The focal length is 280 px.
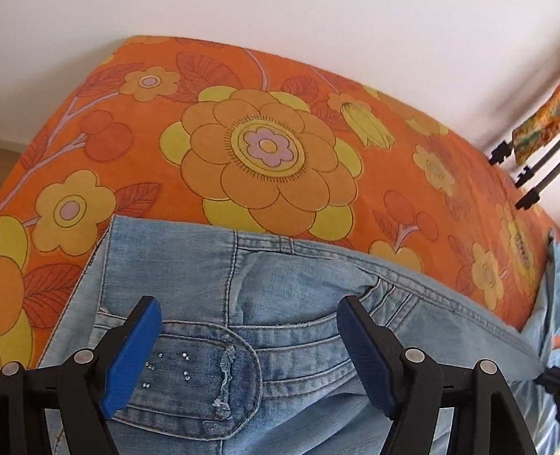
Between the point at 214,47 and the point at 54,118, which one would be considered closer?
the point at 54,118

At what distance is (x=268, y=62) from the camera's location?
0.957 ft

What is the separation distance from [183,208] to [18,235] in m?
0.124

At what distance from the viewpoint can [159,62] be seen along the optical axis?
24.5 cm

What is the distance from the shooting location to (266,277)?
0.507ft

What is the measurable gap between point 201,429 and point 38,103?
60.7 centimetres

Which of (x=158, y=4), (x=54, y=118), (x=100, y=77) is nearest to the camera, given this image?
(x=54, y=118)

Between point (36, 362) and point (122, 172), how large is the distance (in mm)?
143

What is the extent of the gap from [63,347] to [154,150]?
0.151 meters

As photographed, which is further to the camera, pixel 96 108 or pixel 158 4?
pixel 158 4

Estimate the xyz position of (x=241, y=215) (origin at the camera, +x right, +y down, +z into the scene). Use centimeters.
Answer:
(-2.6, -0.8, 18.6)

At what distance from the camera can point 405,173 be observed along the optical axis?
0.867ft

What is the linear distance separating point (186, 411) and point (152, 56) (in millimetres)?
332

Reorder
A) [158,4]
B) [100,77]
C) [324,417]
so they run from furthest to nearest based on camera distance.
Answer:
1. [158,4]
2. [100,77]
3. [324,417]

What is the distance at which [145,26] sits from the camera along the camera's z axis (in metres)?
0.264

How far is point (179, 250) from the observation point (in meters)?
0.150

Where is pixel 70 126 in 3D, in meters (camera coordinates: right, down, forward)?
(-0.176, -0.088, 0.178)

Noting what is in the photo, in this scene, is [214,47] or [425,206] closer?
[425,206]

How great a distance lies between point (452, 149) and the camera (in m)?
0.337

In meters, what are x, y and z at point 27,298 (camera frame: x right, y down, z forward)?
(-0.152, 0.045, 0.115)

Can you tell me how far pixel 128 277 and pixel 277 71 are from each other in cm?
26.9

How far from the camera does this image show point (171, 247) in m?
0.149

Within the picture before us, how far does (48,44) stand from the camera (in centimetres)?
25.2
